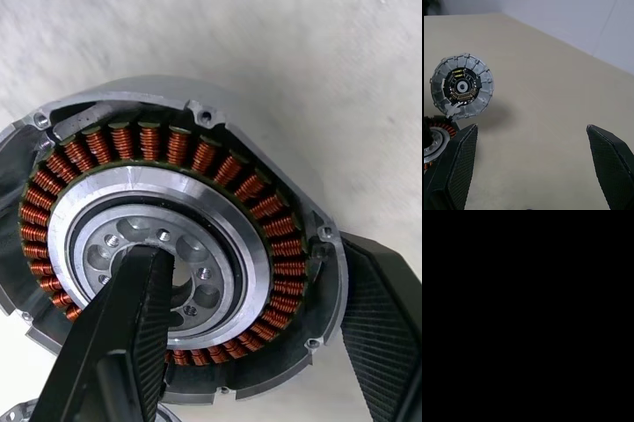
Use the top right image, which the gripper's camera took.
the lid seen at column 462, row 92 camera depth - 20.2 cm.
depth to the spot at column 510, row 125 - 26.2 cm.
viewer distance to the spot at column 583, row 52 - 63.1 cm.
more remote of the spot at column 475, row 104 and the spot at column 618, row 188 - The spot at column 475, row 104.
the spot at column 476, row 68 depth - 19.8 cm.
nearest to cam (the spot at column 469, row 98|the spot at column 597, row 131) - The spot at column 597, row 131.
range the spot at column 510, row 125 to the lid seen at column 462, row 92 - 9.2 cm.
